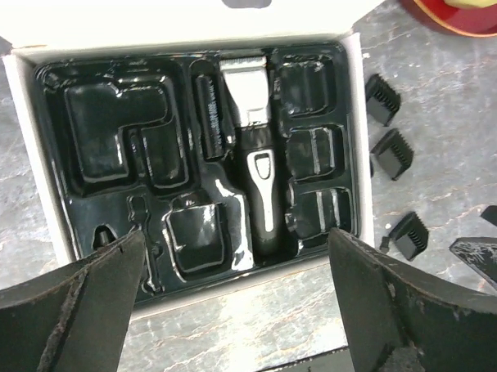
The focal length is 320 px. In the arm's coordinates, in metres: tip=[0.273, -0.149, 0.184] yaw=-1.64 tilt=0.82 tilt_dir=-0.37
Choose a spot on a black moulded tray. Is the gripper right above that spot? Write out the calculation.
Black moulded tray: pixel (124, 142)
Spot straight below the gripper: (192, 204)
Gap right in the picture ~ -0.052 m
Gap up in the picture ~ 0.051 m
Picture right, in the arm's axes = (cos(yaw), sin(yaw)) = (cos(-1.64), sin(-1.64)) = (-0.069, -0.998)
Picture up, in the arm's axes = (-sin(yaw), cos(yaw)) = (0.998, -0.069)
Move = gap right * picture right + gap up * picture up = -0.052 * (-0.069, -0.998) + 0.051 * (0.998, -0.069) = (0.054, 0.048) m
Target = tip + move = (0.273, -0.149) + (0.054, 0.048) = (0.327, -0.101) m
Distance to move = sqrt(0.054**2 + 0.048**2) = 0.072 m
Lined up (within 0.02 m)? 0.072 >= 0.02, so no
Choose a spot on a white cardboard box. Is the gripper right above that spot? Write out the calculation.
White cardboard box: pixel (57, 30)
Spot straight below the gripper: (192, 204)
Gap right in the picture ~ -0.091 m
Gap up in the picture ~ 0.122 m
Picture right, in the arm's axes = (cos(yaw), sin(yaw)) = (cos(-1.64), sin(-1.64)) = (-0.069, -0.998)
Picture up, in the arm's axes = (-sin(yaw), cos(yaw)) = (0.998, -0.069)
Move = gap right * picture right + gap up * picture up = -0.091 * (-0.069, -0.998) + 0.122 * (0.998, -0.069) = (0.128, 0.082) m
Target = tip + move = (0.273, -0.149) + (0.128, 0.082) = (0.401, -0.067) m
Distance to move = sqrt(0.128**2 + 0.082**2) = 0.152 m
Lined up (within 0.02 m)? 0.152 >= 0.02, so no
